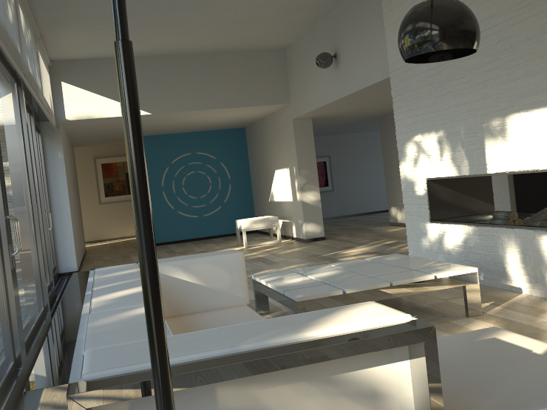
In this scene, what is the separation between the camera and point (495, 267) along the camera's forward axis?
497 centimetres

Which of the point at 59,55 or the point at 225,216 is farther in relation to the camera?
the point at 225,216

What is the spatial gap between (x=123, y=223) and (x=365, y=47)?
35.7ft

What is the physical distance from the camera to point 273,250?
31.7 feet

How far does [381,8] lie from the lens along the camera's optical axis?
6739mm

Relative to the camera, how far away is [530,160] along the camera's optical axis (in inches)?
174

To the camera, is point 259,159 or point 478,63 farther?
point 259,159

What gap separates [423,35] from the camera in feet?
7.05

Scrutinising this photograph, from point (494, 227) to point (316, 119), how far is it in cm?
608

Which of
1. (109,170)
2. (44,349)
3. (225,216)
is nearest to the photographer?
(44,349)

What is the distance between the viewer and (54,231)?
370 inches

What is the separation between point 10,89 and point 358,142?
1100 cm

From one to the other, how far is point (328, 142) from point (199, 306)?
475 inches

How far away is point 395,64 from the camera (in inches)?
245

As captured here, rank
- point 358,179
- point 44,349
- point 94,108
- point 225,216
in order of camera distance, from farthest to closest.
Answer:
point 358,179 → point 225,216 → point 94,108 → point 44,349

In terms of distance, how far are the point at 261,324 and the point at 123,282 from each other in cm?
127

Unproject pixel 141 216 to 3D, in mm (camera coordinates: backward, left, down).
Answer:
(-887, 177, 15)

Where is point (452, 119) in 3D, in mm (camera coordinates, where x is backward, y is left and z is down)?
(-5321, -1472, -704)

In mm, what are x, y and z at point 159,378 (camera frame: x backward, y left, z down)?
(-895, 154, 234)

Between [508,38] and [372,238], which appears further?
[372,238]

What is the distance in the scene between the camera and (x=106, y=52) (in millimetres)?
9149

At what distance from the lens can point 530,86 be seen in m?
4.33

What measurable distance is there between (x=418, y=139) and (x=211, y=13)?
3172mm
